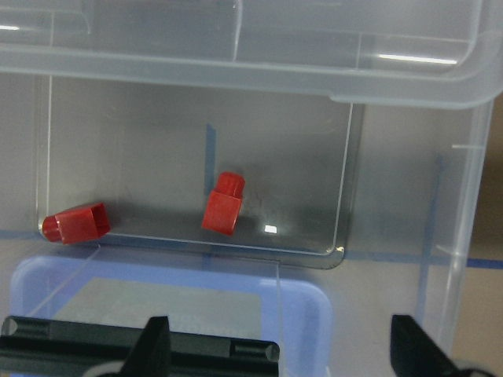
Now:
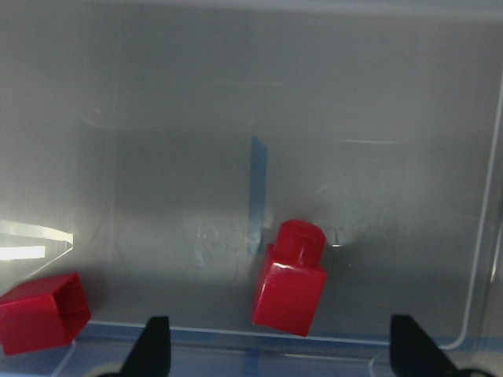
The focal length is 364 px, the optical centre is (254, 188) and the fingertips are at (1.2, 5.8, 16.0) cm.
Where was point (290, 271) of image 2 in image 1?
[223, 197]
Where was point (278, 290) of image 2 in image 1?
[216, 208]
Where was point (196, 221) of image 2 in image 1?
[173, 172]
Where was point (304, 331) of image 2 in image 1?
[230, 231]
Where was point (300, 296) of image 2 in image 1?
[228, 211]
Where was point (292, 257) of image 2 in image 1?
[225, 190]
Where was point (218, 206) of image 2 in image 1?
[186, 164]
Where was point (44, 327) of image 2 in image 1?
[86, 227]
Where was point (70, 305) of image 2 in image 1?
[99, 221]
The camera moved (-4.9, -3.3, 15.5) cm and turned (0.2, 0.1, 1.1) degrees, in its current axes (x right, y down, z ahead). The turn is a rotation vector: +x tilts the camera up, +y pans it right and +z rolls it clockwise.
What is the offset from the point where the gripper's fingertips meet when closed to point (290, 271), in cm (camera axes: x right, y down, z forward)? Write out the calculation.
Same point in image 1: (223, 197)
Lens distortion: small
With the camera's turn undone = (223, 197) rotated by (-0.2, -0.1, -1.1) degrees = (223, 199)
Shift in y = 199 - 271 = -72 px
Pixels from centre = 199 - 188 = 11 px
Depth = (focal length × move down - pixels from centre × move ahead) / shift = (364 × (-3.3) - 11 × 15.5) / (-72) = (-1201.2 - 170.5) / (-72) = -1371.7 / (-72) = 19.1 cm
Right of the camera = (x - centre x) × depth / focal length = (290 - 254) × 19.1 / 364 = 1.9 cm
Down from the camera = (y - centre y) × depth / focal length = (271 - 188) × 19.1 / 364 = 4.4 cm
From the fingertips = (right, down, depth) - fingertips = (1.9, 4.4, 19.1) - (1.2, 5.8, 16.0) = (0.7, -1.4, 3.1) cm
Between the fingers? no
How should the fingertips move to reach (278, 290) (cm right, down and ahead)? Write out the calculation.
Same point in image 1: (216, 208)
Lens distortion: small
With the camera's turn undone = (216, 208) rotated by (-0.2, -0.1, -1.1) degrees = (216, 210)
Shift in y = 210 - 290 = -80 px
Pixels from centre = 210 - 188 = 22 px
Depth = (focal length × move down - pixels from centre × move ahead) / shift = (364 × (-3.3) - 22 × 15.5) / (-80) = (-1201.2 - 341) / (-80) = -1542.2 / (-80) = 19.3 cm
Right of the camera = (x - centre x) × depth / focal length = (278 - 254) × 19.3 / 364 = 1.3 cm
Down from the camera = (y - centre y) × depth / focal length = (290 - 188) × 19.3 / 364 = 5.4 cm
From the fingertips = (right, down, depth) - fingertips = (1.3, 5.4, 19.3) - (1.2, 5.8, 16.0) = (0.1, -0.4, 3.3) cm
Between the fingers? no
